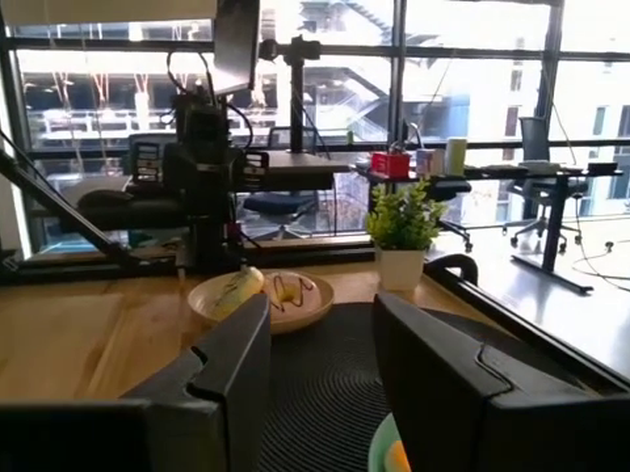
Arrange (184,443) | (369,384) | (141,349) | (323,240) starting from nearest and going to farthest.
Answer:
1. (184,443)
2. (369,384)
3. (141,349)
4. (323,240)

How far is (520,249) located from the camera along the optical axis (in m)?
3.28

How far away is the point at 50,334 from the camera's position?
522 mm

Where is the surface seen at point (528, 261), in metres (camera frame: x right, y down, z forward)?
(1.489, 0.180, 3.069)

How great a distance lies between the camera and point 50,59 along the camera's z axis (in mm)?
2784

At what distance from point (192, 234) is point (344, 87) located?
276.4 cm

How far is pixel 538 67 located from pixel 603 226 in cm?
159.3

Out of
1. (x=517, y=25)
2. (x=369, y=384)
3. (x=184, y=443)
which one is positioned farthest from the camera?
(x=517, y=25)

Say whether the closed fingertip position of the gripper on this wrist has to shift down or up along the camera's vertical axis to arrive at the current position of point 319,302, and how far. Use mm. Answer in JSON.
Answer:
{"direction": "down", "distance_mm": 65}

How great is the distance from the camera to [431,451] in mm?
76

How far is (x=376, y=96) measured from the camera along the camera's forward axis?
3283 millimetres

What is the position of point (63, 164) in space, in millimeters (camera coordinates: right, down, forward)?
(-1830, -521, 2970)

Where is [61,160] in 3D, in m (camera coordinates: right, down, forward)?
(-1.843, -0.548, 2.960)

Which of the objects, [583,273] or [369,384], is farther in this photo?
[583,273]

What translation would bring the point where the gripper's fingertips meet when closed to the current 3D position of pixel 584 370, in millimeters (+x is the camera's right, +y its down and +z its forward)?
(268, 117, 334)

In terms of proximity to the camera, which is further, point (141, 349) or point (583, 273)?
point (583, 273)

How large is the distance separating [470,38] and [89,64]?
280.0cm

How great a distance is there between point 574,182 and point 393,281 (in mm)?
2686

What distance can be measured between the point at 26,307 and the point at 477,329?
0.63m

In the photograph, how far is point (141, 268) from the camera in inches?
28.69

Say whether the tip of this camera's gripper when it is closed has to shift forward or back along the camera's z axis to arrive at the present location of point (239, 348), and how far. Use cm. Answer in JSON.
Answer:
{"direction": "back", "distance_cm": 3.7}

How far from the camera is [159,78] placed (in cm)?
296.3

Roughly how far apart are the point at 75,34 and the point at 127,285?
286.6cm

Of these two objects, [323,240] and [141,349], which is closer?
[141,349]

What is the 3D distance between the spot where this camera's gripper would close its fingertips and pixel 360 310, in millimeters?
501

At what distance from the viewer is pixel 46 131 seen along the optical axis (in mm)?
2897

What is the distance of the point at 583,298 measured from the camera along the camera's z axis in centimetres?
252.2
